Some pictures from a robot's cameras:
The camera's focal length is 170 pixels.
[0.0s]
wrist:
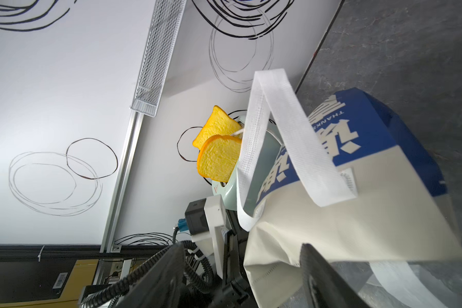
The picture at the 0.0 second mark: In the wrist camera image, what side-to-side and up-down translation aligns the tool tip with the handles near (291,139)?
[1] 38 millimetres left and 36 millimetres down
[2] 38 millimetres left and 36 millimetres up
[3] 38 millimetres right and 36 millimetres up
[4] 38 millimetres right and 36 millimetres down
[3]
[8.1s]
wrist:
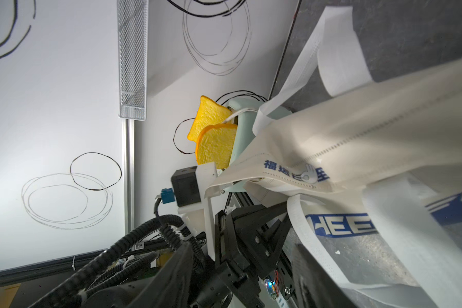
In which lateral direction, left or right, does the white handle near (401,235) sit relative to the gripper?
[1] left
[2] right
[2]
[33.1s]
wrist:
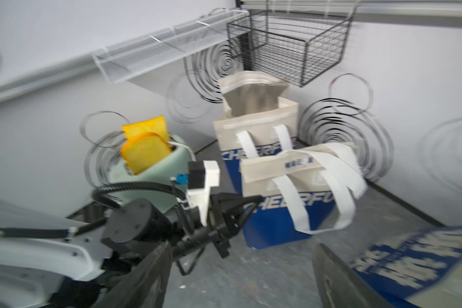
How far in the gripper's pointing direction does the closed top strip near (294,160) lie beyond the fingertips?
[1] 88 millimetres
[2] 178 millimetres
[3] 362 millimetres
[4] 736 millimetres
[2]
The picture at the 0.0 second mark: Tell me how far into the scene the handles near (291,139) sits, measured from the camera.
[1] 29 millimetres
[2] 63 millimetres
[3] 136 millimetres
[3]
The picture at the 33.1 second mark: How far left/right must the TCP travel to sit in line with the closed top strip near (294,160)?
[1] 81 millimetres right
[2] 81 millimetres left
[1]
